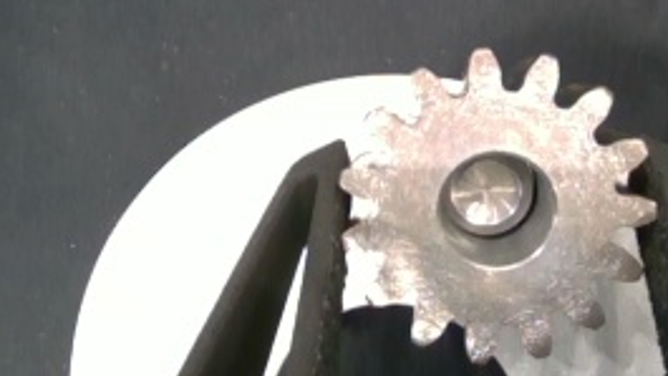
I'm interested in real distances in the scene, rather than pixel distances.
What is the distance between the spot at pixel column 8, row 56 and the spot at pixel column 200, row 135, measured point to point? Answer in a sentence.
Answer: They're about 46 millimetres apart.
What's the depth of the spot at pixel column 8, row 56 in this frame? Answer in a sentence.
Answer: The camera is 180 millimetres from the spot at pixel column 8, row 56.
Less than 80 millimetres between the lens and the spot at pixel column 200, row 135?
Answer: no
